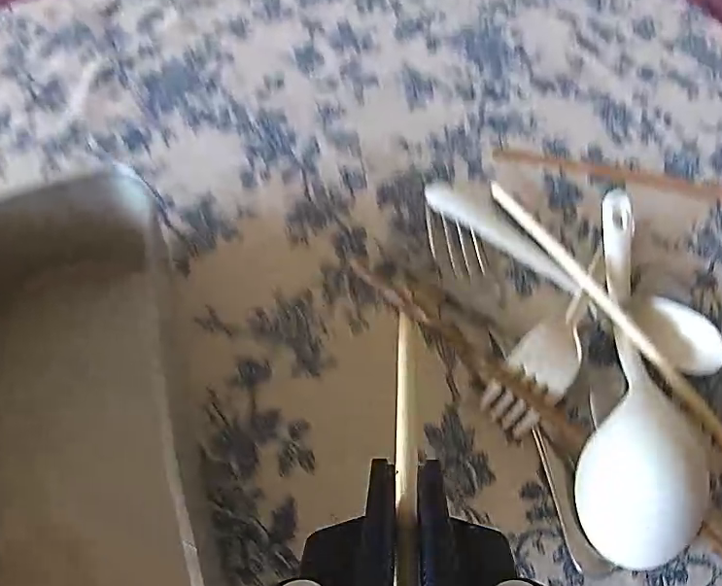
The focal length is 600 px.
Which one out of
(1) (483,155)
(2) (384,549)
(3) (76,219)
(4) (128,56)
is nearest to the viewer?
(2) (384,549)

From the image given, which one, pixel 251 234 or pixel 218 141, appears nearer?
pixel 251 234

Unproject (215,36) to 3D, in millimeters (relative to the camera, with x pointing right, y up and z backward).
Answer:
(-118, 205, -436)

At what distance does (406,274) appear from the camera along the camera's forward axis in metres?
0.274

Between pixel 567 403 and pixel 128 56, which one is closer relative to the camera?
pixel 567 403

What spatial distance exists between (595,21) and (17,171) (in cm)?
48.7

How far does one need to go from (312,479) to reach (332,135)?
209mm

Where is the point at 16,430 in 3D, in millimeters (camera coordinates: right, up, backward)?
(-147, -56, -218)

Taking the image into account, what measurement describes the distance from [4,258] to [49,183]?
4.9 cm

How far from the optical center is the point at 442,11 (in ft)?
1.547

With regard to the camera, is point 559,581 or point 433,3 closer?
point 559,581

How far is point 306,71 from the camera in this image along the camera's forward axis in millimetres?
395

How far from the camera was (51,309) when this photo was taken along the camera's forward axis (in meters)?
0.257

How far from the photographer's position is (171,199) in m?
0.308

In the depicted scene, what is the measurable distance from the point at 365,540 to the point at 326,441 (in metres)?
0.131

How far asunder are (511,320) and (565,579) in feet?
0.379

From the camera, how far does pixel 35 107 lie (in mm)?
378

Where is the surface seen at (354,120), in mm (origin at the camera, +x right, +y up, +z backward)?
(-5, 105, -354)

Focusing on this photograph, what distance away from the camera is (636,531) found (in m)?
0.176

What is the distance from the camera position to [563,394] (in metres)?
0.231

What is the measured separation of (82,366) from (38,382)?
0.073 ft

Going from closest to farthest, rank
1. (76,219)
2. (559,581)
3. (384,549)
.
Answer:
(384,549)
(559,581)
(76,219)

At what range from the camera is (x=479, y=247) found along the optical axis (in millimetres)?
284
